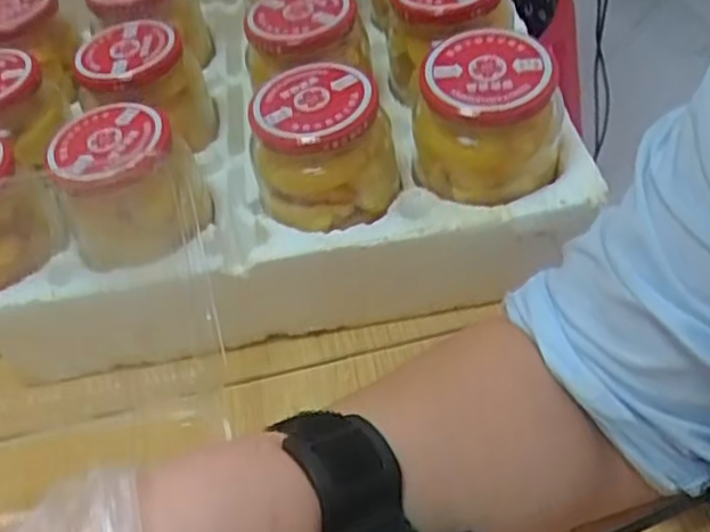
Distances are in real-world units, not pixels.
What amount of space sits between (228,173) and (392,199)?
0.369 ft

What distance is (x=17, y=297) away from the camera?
1.419 ft

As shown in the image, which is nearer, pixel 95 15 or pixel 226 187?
pixel 226 187

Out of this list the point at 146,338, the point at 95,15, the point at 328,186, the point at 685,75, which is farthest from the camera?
the point at 685,75

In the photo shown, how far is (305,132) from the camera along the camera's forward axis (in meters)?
0.397

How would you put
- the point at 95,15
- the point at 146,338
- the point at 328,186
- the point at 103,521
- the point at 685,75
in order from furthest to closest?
the point at 685,75 → the point at 95,15 → the point at 146,338 → the point at 328,186 → the point at 103,521

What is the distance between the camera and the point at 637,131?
1.355 metres

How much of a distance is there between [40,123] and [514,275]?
320 mm

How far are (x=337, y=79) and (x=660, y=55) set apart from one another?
3.493 ft

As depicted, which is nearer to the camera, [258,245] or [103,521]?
[103,521]

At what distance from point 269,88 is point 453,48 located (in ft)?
0.339

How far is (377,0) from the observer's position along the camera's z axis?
57.1 cm

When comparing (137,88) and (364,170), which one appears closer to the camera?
(364,170)

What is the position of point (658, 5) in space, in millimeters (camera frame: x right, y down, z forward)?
(493, -425, 1264)

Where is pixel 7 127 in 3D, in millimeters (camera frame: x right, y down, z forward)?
(-228, -91, 491)

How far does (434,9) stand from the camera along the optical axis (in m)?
0.475

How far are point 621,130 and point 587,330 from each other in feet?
3.600

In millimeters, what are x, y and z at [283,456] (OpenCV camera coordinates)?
(-26, 68, 273)

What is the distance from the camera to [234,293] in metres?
0.439

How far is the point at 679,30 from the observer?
52.04 inches

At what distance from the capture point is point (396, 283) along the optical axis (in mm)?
452

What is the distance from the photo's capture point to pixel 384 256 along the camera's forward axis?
0.432 m

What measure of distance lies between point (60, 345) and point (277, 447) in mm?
234
